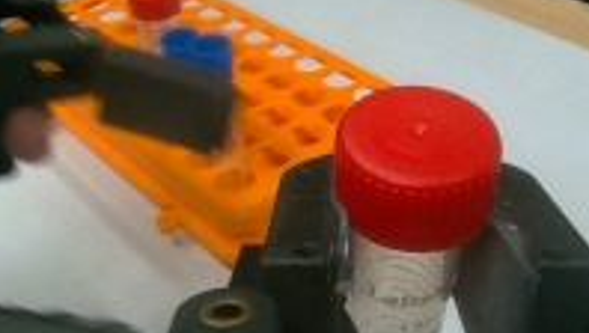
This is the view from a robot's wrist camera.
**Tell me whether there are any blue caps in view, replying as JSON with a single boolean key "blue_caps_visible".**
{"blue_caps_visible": true}

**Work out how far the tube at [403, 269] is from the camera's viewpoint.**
8.5cm

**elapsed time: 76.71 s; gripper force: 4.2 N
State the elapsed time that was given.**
The elapsed time is 76.71 s.

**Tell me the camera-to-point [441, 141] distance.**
8.0cm

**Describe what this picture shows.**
A red-capped clear tube is held between dark gripper jaws in the foreground, with an orange rack holding a few capped tubes and another dark gripper behind it on a white surface.

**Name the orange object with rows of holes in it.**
A tube rack

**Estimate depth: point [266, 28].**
39.2cm

